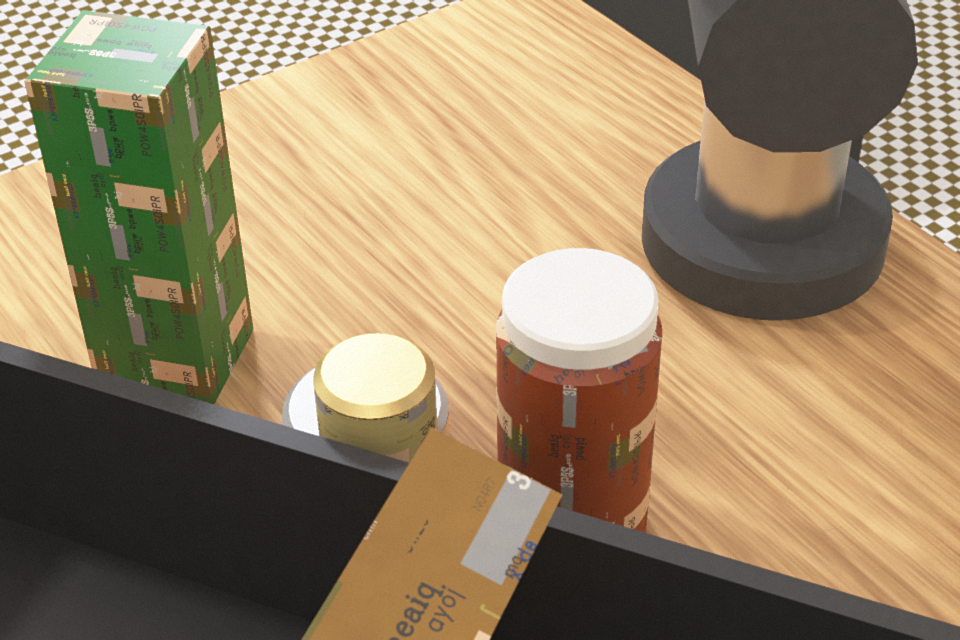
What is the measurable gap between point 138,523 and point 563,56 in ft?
1.668

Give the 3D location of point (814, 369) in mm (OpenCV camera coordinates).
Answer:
(184, 27, 897)

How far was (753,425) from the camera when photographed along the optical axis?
0.865m

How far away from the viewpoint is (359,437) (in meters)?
0.697

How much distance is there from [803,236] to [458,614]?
1.471 feet

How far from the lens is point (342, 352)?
0.714 metres

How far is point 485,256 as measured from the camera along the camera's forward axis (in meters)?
0.974

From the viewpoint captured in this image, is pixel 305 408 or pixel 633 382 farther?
pixel 305 408

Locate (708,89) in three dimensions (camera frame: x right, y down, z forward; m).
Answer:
(0.117, -0.118, 0.835)

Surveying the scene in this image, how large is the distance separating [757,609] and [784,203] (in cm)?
32.7

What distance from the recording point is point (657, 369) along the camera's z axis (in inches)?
28.55

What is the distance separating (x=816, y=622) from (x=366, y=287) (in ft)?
1.321

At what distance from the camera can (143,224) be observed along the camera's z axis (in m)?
0.803

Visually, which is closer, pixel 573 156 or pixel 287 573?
pixel 287 573

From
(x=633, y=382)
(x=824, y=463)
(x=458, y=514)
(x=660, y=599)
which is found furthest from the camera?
(x=824, y=463)

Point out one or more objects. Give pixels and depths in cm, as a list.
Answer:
- jar (581, 381): 69.9 cm

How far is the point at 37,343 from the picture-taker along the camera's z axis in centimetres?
92.1

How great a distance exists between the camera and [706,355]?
35.68 inches
